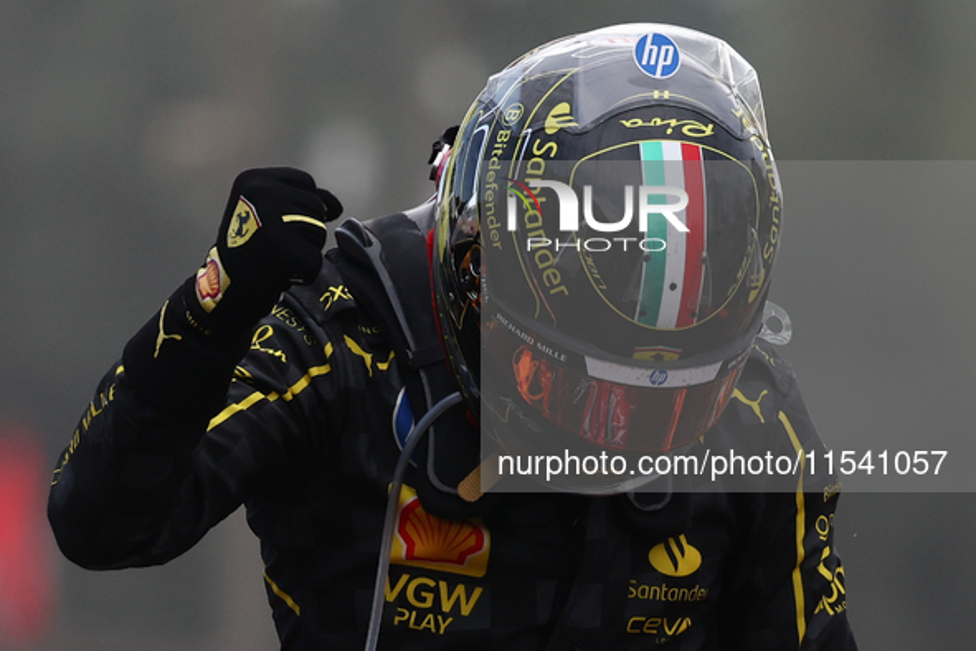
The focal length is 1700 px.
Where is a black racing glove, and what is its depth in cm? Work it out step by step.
Position in the image: (232, 289)
Edge pixels: (152, 402), (311, 177)
Apparent size = √((311 - 152)² + (402 - 177)²) = 276 px
Actual size ≈ 22.0 cm
Depth = focal length · actual size / apparent size = 1700 · 22.0 / 276 = 135.5 cm
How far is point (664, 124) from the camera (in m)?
1.456
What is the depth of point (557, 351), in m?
1.450
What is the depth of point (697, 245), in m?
1.409
